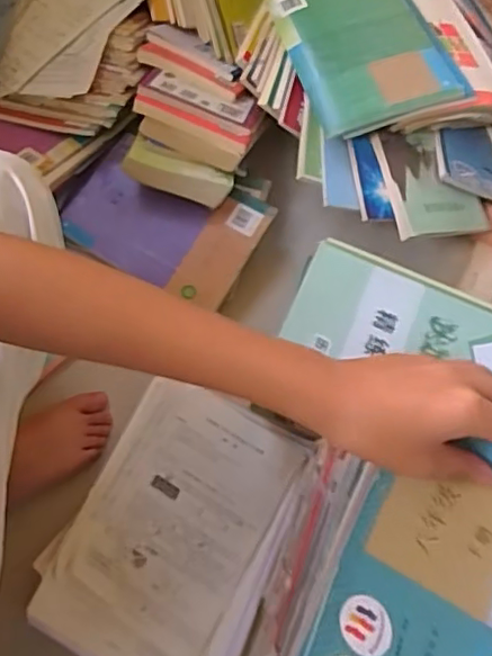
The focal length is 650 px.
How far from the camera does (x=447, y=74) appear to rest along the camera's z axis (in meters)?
0.847

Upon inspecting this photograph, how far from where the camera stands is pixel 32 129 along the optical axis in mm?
887

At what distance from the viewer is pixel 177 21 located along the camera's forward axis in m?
0.961

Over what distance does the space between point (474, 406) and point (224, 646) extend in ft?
1.661

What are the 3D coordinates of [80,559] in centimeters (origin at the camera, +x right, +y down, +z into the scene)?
(-18.7, 25.1, 74.8)

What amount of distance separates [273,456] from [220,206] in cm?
32.4

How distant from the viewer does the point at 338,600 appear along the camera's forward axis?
0.404 m

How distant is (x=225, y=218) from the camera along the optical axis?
34.43 inches

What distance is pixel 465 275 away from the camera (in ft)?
3.091

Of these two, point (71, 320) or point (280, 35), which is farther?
point (280, 35)

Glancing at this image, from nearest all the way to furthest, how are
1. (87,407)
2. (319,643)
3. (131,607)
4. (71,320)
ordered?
(71,320) < (319,643) < (131,607) < (87,407)

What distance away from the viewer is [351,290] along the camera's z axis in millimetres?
794

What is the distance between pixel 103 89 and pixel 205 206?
9.27 inches

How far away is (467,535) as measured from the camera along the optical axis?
1.367 ft

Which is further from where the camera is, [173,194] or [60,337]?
[173,194]

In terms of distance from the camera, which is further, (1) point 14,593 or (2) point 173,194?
(2) point 173,194

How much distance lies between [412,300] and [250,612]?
0.389 meters

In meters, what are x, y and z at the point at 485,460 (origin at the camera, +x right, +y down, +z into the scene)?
(0.132, 0.071, 0.405)

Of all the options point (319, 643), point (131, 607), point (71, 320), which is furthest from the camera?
point (131, 607)

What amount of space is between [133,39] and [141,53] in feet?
0.096

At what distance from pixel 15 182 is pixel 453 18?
0.730m

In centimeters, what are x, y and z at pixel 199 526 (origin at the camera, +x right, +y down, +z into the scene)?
(-5.8, 22.1, 78.8)

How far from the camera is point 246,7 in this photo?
97.0 centimetres
